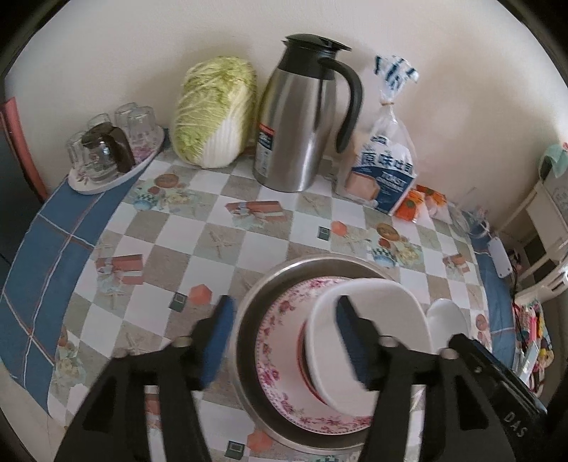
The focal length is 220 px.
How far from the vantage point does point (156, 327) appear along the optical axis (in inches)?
8.98

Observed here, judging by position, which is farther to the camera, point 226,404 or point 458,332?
point 458,332

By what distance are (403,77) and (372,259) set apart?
0.342 metres

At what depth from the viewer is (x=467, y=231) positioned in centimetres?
40.8

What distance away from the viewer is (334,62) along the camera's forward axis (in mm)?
210

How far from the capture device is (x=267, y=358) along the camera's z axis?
0.196m

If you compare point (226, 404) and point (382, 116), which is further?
point (382, 116)

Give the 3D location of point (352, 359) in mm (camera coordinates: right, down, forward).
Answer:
(30, 50, 81)

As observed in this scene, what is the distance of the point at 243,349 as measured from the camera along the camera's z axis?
7.40 inches

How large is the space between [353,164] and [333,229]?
119 mm

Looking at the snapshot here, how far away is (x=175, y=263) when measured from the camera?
11.06 inches

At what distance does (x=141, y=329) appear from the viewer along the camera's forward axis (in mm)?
221

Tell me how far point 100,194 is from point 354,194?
20.34 inches

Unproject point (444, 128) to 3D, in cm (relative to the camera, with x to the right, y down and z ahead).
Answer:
(37.3, -26.9, 34.9)

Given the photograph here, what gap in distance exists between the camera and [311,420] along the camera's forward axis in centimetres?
16.0

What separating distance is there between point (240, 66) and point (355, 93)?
0.596 ft

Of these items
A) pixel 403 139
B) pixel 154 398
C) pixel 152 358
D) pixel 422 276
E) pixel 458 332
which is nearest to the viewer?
pixel 152 358

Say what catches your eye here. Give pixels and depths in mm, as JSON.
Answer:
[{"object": "white squarish bowl", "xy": [394, 311], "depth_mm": 174}, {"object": "steel thermos jug", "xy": [302, 117], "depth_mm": 284}, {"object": "pink floral plate", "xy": [280, 355], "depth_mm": 209}, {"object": "cabbage", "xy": [213, 117], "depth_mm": 281}, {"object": "toast bag", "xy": [383, 164], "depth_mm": 318}, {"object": "steel pan", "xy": [249, 313], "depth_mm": 211}]
